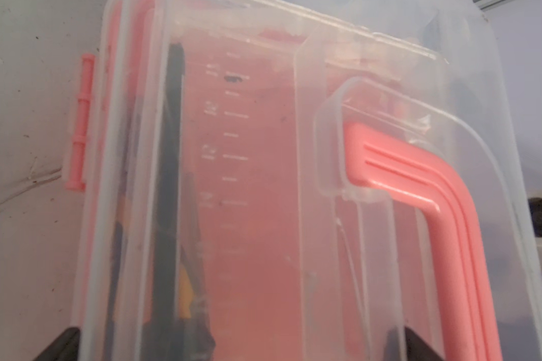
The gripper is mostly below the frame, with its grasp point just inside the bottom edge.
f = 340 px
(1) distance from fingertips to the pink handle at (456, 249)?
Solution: Roughly 7.0 cm
